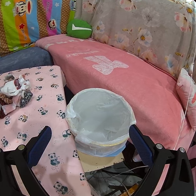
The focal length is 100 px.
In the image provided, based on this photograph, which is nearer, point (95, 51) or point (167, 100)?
point (167, 100)

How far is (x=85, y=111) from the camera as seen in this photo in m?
0.464

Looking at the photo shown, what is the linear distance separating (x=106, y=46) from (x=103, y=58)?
452 mm

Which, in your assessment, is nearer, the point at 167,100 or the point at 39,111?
the point at 39,111

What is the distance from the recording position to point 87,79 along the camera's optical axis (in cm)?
49.5

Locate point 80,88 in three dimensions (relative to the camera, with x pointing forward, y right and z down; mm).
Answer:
(563, -104, -55)

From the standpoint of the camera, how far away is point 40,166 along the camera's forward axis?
0.164 m

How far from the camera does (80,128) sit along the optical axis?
1.575 ft

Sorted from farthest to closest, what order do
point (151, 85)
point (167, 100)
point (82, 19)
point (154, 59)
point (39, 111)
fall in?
point (82, 19)
point (154, 59)
point (151, 85)
point (167, 100)
point (39, 111)

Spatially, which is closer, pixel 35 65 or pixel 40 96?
pixel 40 96

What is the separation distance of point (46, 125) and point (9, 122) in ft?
0.489

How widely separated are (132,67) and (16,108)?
0.698m

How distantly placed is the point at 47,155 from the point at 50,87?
0.939 ft

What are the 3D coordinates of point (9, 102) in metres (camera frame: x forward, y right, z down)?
(0.234, -0.311, 0.013)

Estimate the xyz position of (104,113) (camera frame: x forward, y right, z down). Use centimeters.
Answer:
(48.2, 3.2, 7.5)

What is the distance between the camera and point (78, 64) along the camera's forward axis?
0.511 metres

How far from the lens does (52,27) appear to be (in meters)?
0.849

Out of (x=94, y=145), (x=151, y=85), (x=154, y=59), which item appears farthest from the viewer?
(x=154, y=59)

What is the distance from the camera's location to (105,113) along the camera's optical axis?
18.89 inches

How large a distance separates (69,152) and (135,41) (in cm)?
104.4

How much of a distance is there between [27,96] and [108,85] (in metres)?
0.337

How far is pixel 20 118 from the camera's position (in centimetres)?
24.2

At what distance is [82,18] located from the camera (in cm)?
99.7
